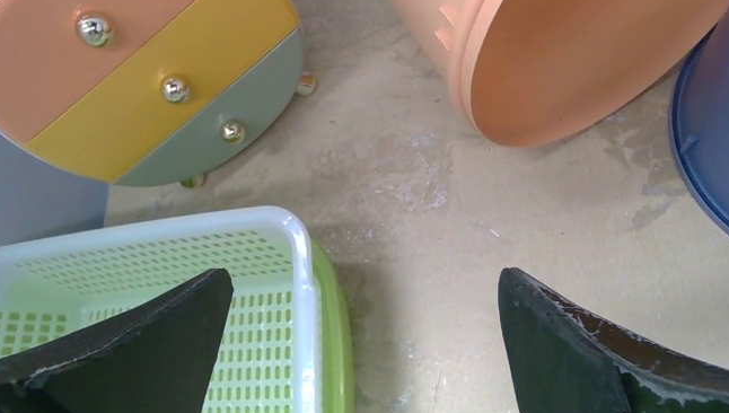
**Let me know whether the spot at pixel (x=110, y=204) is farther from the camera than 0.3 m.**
yes

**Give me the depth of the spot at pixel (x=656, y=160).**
0.372 m, roughly.

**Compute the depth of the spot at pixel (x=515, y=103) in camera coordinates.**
The spot at pixel (x=515, y=103) sits about 0.381 m away.

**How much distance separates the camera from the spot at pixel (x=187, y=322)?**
Around 0.118 m.

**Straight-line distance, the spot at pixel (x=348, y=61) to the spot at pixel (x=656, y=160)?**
approx 0.305 m

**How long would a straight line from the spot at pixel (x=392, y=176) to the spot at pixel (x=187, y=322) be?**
0.344 m

